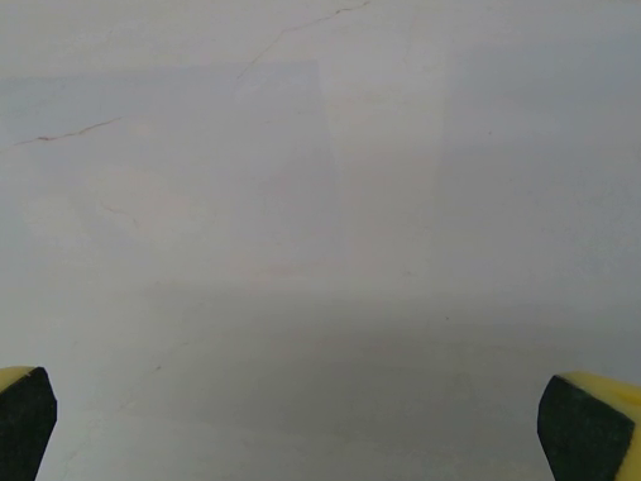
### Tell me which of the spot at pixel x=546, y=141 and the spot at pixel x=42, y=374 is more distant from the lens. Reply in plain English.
The spot at pixel x=546, y=141, by depth.

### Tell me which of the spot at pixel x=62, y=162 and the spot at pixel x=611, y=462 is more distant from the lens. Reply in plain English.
The spot at pixel x=62, y=162, by depth.

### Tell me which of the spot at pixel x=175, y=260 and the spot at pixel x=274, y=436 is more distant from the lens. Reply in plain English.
The spot at pixel x=175, y=260, by depth.

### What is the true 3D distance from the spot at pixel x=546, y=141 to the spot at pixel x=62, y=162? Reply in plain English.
I'd say 0.234 meters.

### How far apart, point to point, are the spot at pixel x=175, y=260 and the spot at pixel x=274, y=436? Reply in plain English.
~0.084 meters

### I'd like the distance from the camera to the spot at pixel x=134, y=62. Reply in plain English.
Depth: 0.297 meters.

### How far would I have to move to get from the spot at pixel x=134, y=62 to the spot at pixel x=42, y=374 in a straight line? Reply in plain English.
They're about 0.255 meters apart.

